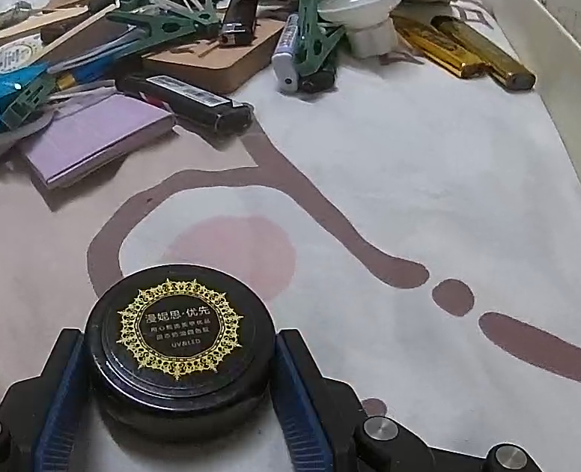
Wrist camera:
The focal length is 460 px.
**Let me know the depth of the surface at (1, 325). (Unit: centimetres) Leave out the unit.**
12.7

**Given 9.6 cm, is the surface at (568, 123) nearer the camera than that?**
No.

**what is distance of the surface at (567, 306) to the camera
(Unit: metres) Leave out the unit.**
0.127

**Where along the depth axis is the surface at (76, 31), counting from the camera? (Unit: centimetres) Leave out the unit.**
23.7

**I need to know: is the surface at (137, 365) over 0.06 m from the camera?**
Yes.

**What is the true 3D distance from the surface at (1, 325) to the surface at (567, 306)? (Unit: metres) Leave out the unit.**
0.182

